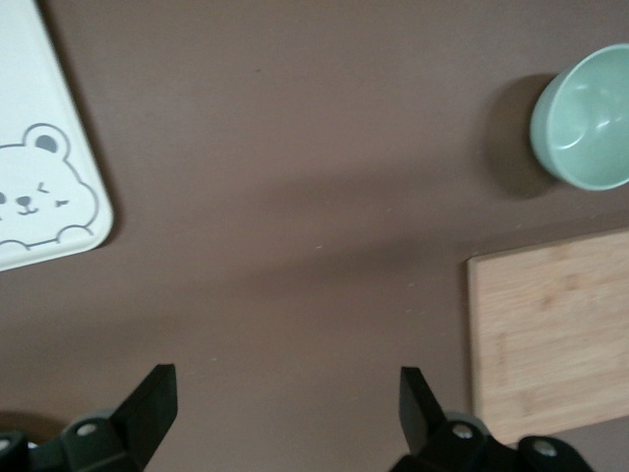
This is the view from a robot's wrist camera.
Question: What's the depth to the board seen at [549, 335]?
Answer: around 0.418 m

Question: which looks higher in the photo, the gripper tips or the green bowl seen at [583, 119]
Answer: the green bowl seen at [583, 119]

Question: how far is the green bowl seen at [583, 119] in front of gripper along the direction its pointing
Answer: around 0.219 m

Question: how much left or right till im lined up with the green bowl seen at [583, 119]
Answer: right: 0.272 m

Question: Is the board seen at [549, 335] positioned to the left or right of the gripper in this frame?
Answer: right

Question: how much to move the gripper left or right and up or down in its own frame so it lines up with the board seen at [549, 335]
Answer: right: 0.271 m, then down: 0.078 m

